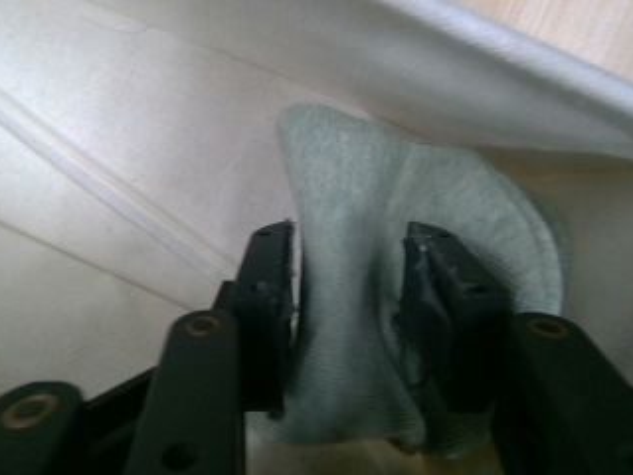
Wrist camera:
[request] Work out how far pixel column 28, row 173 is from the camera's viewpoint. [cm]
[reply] 17.3
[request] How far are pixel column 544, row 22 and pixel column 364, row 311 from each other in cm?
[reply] 13.7
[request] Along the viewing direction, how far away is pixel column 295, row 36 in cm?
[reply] 10.7
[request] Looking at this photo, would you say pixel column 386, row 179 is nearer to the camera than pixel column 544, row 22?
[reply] yes
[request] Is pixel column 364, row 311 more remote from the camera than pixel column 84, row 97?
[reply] no
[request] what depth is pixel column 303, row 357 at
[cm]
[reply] 9.6
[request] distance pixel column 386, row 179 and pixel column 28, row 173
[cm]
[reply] 14.4
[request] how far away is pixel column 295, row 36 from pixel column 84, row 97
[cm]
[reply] 10.8
